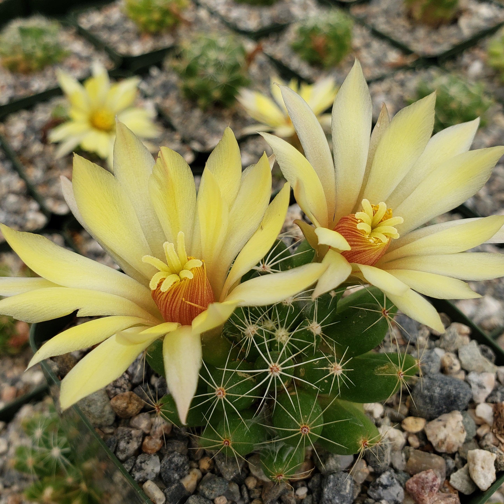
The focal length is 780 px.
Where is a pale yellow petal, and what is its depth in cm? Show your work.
Position in the image: (351, 138)
Opposite edges: (345, 214), (356, 59)
Span in the image = sqrt((356 - 345)^2 + (214 - 59)^2) = 155 px
True span ≈ 2.6 cm
Depth = focal length * true span / span in the image = 780 * 2.6 / 155 = 13.1 cm
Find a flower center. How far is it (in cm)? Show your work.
Position in the image: (180, 284)
Opposite edges: (170, 243), (189, 324)
Span in the image = sqrt((189 - 170)^2 + (324 - 243)^2) = 83 px
True span ≈ 1.3 cm
Depth = focal length * true span / span in the image = 780 * 1.3 / 83 = 12.2 cm
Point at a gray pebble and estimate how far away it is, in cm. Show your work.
Position in the image: (440, 396)
Opposite edges: (413, 401), (471, 389)
Span in the image = sqrt((471 - 413)^2 + (401 - 389)^2) = 59 px
True span ≈ 1.2 cm
Depth = focal length * true span / span in the image = 780 * 1.2 / 59 = 15.9 cm
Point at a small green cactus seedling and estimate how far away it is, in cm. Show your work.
Position in the image: (296, 375)
Opposite edges: (199, 434), (394, 313)
Span in the image = sqrt((394 - 199)^2 + (434 - 313)^2) = 229 px
True span ≈ 4.0 cm
Depth = focal length * true span / span in the image = 780 * 4.0 / 229 = 13.6 cm
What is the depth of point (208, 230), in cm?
12.4
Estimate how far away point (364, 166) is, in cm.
13.2
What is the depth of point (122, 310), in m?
0.12
